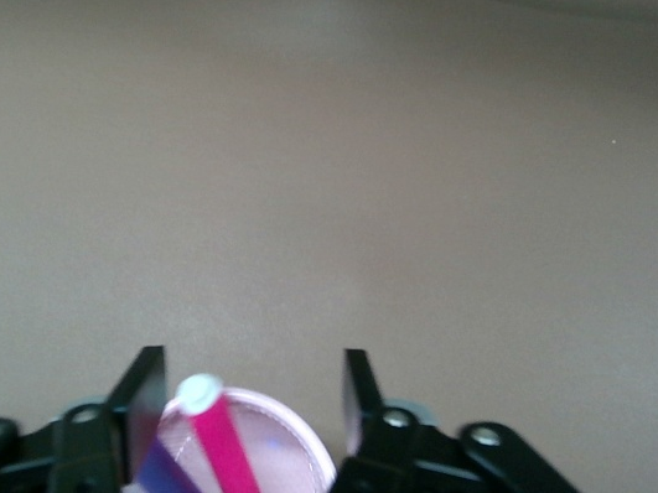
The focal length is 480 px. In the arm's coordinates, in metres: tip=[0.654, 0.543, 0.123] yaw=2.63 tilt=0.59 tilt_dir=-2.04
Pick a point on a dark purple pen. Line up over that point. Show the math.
Dark purple pen: pixel (165, 471)
Spot straight below the gripper: (276, 400)
Error right in the image ≈ -0.040 m
Error up in the image ≈ -0.031 m
Image right, in the arm's axes = (cos(yaw), sin(yaw)) = (cos(2.63), sin(2.63)) = (-0.872, 0.490)
Image up, in the arm's axes = (-sin(yaw), cos(yaw)) = (-0.490, -0.872)
Move = error right * image right + error up * image up = -0.040 * (-0.872, 0.490) + (-0.031) * (-0.490, -0.872) = (0.050, 0.007) m
New position = tip + move = (0.654, 0.543) + (0.050, 0.007) = (0.704, 0.550) m
Length of the move = sqrt(0.050^2 + 0.007^2) = 0.050 m
Lined up to begin with (within 0.02 m)? 0.050 >= 0.02, so no
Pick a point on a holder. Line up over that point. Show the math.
Holder: pixel (293, 437)
Spot straight below the gripper: (276, 400)
Error right in the image ≈ 0.010 m
Error up in the image ≈ -0.021 m
Image right, in the arm's axes = (cos(yaw), sin(yaw)) = (cos(2.63), sin(2.63)) = (-0.872, 0.490)
Image up, in the arm's axes = (-sin(yaw), cos(yaw)) = (-0.490, -0.872)
Move = error right * image right + error up * image up = 0.010 * (-0.872, 0.490) + (-0.021) * (-0.490, -0.872) = (0.002, 0.023) m
New position = tip + move = (0.654, 0.543) + (0.002, 0.023) = (0.656, 0.566) m
Length of the move = sqrt(0.002^2 + 0.023^2) = 0.023 m
Lined up to begin with (within 0.02 m)? 0.023 >= 0.02, so no
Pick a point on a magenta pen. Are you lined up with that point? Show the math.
Magenta pen: pixel (223, 444)
Spot straight below the gripper: (276, 400)
Error right in the image ≈ -0.014 m
Error up in the image ≈ -0.023 m
Image right, in the arm's axes = (cos(yaw), sin(yaw)) = (cos(2.63), sin(2.63)) = (-0.872, 0.490)
Image up, in the arm's axes = (-sin(yaw), cos(yaw)) = (-0.490, -0.872)
Move = error right * image right + error up * image up = -0.014 * (-0.872, 0.490) + (-0.023) * (-0.490, -0.872) = (0.023, 0.013) m
New position = tip + move = (0.654, 0.543) + (0.023, 0.013) = (0.677, 0.556) m
Length of the move = sqrt(0.023^2 + 0.013^2) = 0.026 m
Lined up (within 0.02 m)? 0.026 >= 0.02, so no
